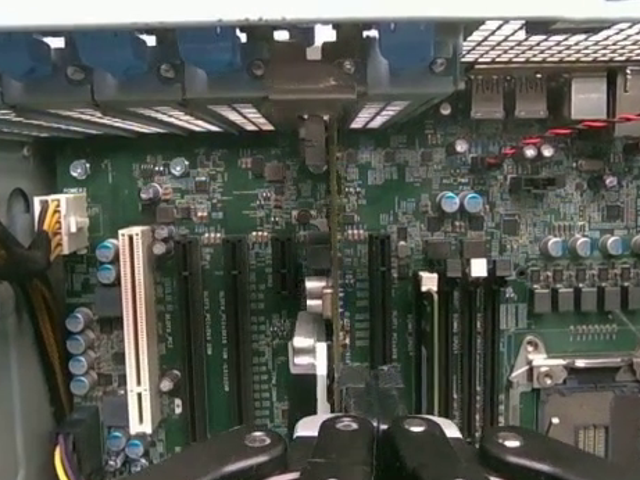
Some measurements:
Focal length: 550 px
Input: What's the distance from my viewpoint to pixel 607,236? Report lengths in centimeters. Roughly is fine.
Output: 23 centimeters.
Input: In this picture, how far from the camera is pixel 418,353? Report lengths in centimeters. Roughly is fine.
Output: 24 centimeters.
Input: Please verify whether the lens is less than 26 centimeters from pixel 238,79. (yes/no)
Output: Yes.
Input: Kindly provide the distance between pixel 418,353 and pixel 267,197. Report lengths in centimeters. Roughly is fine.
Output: 9 centimeters.
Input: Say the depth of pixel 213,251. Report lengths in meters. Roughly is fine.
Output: 0.24 meters.
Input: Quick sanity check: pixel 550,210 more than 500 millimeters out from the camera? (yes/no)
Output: No.
